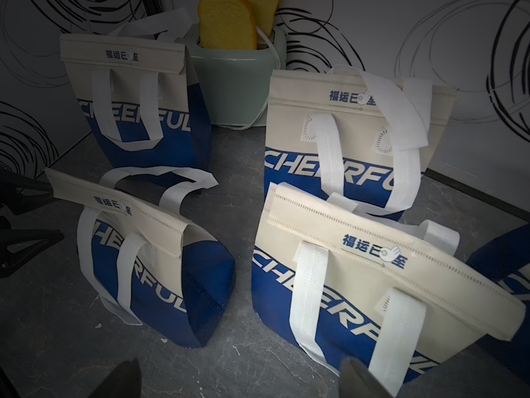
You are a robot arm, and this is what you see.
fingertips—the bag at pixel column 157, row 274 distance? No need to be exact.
About 21 cm
